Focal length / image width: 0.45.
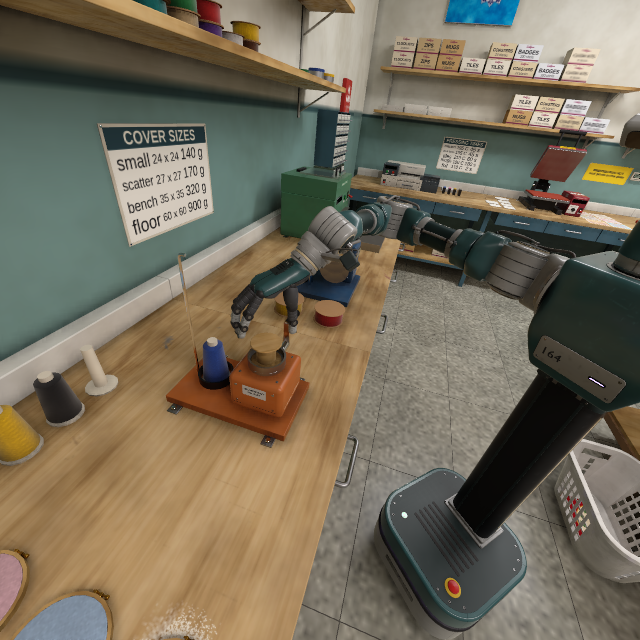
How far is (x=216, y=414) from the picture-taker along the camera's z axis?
648 mm

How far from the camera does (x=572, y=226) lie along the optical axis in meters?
2.65

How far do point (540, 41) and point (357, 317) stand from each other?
3.37 metres

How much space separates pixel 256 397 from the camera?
62.5 centimetres

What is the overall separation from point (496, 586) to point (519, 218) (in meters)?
2.78

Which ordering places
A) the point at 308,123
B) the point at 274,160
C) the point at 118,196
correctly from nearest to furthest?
the point at 118,196, the point at 274,160, the point at 308,123

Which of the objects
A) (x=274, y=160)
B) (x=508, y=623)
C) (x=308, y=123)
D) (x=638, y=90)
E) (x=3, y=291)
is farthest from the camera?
(x=638, y=90)

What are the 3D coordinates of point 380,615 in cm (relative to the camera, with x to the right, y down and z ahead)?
(20.5, 99.9, 103.7)

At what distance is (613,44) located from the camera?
2.53 metres

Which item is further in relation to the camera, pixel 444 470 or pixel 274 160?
pixel 274 160

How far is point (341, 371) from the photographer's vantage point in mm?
814

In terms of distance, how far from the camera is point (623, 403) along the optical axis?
0.49 meters

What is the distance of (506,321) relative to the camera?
273.4cm

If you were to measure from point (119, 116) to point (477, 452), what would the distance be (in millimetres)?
1964

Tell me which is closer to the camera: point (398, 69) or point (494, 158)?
point (398, 69)

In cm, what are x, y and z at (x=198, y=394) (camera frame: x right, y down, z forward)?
(-27.0, 16.5, 68.1)

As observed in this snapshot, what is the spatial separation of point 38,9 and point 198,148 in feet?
1.77

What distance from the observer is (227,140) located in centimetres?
119.3

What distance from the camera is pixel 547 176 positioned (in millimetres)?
2880

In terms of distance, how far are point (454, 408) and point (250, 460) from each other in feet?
5.17

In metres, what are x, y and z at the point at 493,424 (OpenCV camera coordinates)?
(0.995, 0.599, 1.760)

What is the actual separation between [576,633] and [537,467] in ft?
2.59

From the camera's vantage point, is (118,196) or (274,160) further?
(274,160)
